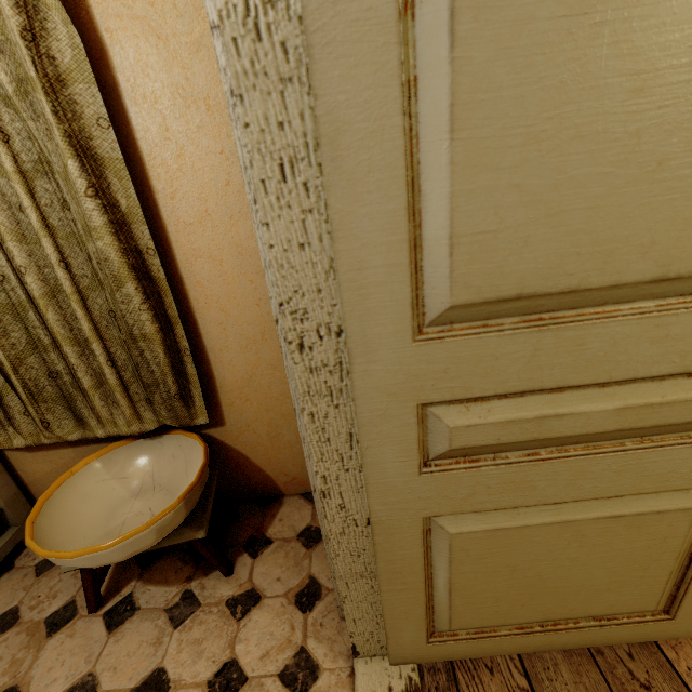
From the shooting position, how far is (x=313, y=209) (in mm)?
638

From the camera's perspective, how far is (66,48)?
1.09 meters

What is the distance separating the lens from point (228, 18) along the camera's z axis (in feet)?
1.72

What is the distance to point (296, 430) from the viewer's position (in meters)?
1.86

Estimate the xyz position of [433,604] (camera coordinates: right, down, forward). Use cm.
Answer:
(28, 85, 113)

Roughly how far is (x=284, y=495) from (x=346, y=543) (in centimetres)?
113

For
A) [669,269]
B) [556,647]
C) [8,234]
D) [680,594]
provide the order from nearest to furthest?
1. [669,269]
2. [680,594]
3. [556,647]
4. [8,234]

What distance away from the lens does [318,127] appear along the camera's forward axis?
1.83 feet

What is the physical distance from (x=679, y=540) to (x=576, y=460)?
19.4 inches

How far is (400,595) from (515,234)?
108cm

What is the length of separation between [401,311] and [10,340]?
172 cm

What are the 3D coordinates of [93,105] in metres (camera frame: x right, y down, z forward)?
(-0.85, -0.81, 1.16)

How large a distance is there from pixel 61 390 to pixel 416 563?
1717mm

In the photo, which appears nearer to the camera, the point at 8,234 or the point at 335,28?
the point at 335,28

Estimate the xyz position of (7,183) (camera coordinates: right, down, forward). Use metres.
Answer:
(-1.25, -0.60, 1.27)

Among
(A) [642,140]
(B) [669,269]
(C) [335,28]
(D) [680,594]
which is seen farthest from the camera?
(D) [680,594]

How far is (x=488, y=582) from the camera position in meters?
1.05

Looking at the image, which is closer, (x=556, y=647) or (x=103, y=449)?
(x=556, y=647)

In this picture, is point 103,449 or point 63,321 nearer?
point 63,321

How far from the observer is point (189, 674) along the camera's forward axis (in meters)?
1.32

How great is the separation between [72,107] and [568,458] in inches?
71.5

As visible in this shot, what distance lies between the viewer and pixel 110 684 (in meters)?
1.31

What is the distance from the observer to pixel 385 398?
77 cm
